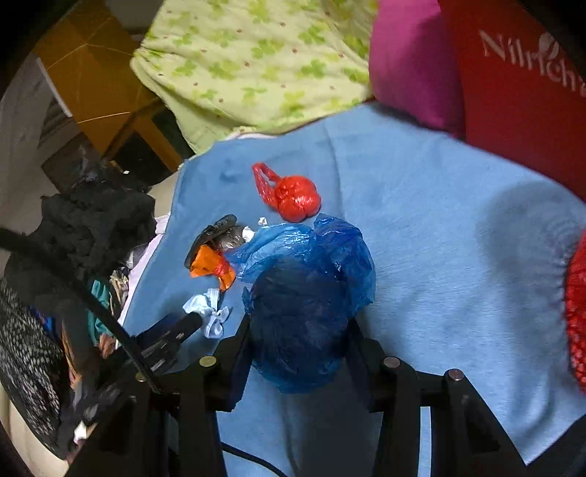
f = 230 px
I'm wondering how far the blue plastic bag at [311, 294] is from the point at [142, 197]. 0.837 m.
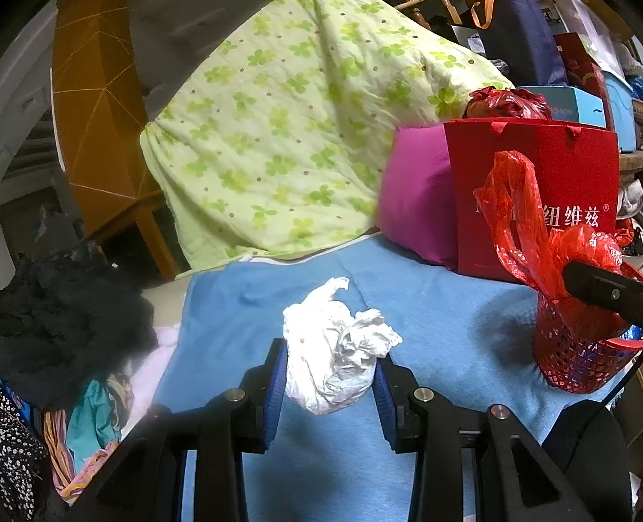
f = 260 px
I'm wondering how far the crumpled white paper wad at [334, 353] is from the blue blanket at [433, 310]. 0.415 m.
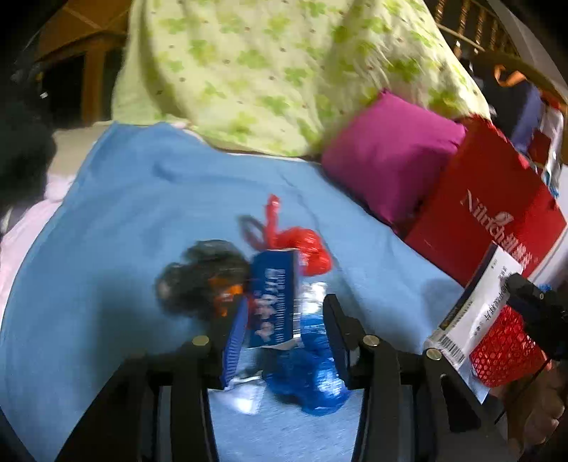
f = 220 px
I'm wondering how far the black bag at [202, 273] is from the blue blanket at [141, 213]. 0.215 m.
